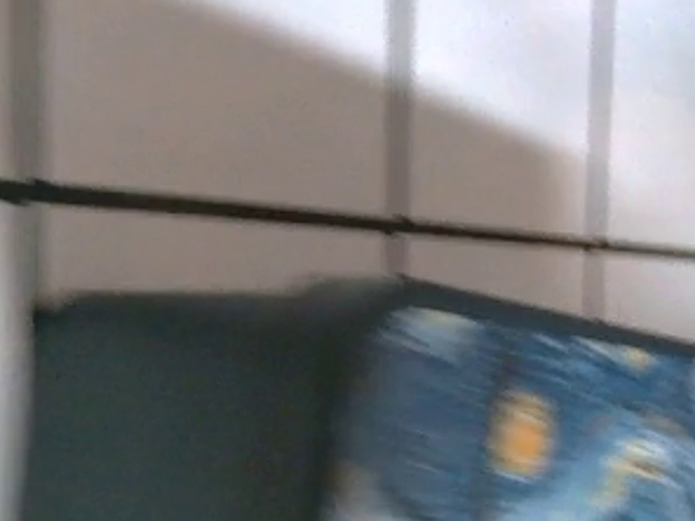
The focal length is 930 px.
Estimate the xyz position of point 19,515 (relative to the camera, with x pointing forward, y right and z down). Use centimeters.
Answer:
(15.2, -5.7, 4.4)

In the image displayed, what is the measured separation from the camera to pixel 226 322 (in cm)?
12.1

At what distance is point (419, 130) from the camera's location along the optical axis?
9.37 inches

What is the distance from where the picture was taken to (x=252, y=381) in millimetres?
112

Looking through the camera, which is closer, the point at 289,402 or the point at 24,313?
the point at 289,402

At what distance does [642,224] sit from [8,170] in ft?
0.774

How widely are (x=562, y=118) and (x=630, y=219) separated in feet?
0.175

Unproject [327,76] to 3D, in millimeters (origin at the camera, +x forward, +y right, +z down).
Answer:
(214, -5, -40)

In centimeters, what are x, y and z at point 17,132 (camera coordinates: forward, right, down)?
(15.6, -5.6, -2.2)

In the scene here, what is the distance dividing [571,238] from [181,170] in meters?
0.152

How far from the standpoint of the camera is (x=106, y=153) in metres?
0.169

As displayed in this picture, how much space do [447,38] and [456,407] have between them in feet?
0.490

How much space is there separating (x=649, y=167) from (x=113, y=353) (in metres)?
0.243

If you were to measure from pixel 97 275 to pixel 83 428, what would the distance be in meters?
0.035

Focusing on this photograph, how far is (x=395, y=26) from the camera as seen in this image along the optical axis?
0.232 meters

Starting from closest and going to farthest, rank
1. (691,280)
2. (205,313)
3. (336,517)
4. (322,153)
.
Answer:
(336,517) < (205,313) < (322,153) < (691,280)

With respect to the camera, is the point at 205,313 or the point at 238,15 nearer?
the point at 205,313

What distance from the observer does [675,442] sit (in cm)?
16.7

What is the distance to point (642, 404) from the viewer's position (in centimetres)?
15.7

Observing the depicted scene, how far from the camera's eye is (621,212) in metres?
0.319

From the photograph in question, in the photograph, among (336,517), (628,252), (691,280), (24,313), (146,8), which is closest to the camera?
(336,517)

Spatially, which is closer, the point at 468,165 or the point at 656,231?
the point at 468,165

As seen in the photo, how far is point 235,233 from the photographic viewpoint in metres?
0.192
